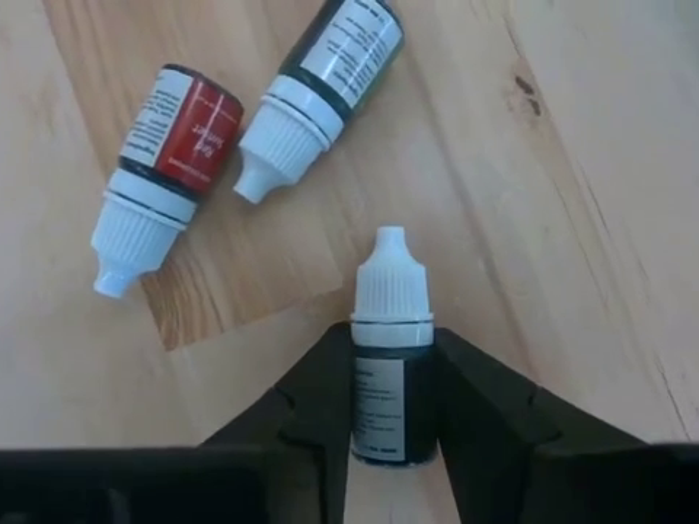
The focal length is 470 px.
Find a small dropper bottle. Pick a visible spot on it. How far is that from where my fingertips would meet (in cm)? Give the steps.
Where the fingertips would meet: pixel (389, 345), depth ≈ 10.9 cm
Small dropper bottle: pixel (392, 318), depth ≈ 8.3 cm
Ahead = object depth − fingertip depth = 8.3 − 10.9 = -2.6 cm
Right of the fingertips ≈ -0.2 cm
Down from the fingertips ≈ -0.9 cm
Total distance = √(ahead² + right² + down²) = √((-2.6)² + (-0.2)² + (-0.9)²) = 2.8 cm
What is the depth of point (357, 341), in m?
0.09
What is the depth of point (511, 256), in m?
0.10
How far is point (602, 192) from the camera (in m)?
0.10
